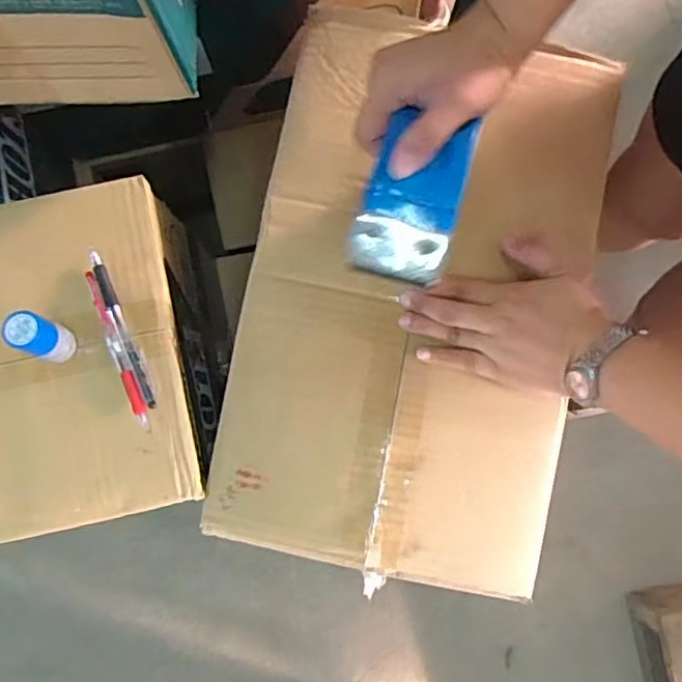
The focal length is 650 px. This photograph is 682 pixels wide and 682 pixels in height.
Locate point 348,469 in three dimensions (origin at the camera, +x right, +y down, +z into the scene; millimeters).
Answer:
(6, 97, 491)

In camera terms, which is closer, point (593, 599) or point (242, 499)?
point (242, 499)

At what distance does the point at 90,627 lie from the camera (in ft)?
3.816

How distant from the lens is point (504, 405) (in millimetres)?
503

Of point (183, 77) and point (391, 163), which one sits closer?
point (391, 163)

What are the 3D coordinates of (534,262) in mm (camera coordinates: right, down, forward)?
(149, -60, 499)

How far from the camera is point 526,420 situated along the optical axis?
0.502 meters

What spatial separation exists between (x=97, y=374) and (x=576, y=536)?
38.64 inches

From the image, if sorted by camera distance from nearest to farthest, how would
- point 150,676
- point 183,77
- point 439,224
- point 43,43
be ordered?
point 439,224 < point 43,43 < point 183,77 < point 150,676

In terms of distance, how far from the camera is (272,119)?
0.836m

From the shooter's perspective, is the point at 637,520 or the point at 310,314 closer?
the point at 310,314

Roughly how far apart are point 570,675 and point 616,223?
80.4 cm

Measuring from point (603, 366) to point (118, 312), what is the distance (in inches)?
14.40

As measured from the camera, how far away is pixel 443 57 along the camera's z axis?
397 millimetres

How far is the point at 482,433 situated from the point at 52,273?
36.1cm

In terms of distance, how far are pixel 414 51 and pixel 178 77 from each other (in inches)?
7.68

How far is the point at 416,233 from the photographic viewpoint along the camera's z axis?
39.1 cm

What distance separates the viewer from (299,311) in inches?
20.38

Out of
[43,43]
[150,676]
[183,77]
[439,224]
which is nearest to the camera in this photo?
[439,224]

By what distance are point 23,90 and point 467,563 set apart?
0.509 metres

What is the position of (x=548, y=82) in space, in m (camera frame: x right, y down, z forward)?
(0.169, -0.211, 0.527)

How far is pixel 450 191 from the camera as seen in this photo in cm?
39.8

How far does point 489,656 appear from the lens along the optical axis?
116.8cm
